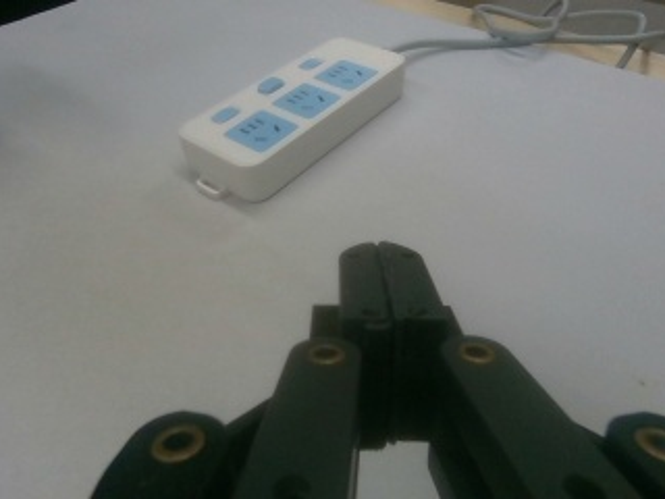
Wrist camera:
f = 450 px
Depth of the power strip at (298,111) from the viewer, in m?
0.287 m
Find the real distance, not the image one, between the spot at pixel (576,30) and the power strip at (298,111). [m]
0.325 m
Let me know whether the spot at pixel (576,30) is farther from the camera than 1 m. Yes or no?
no
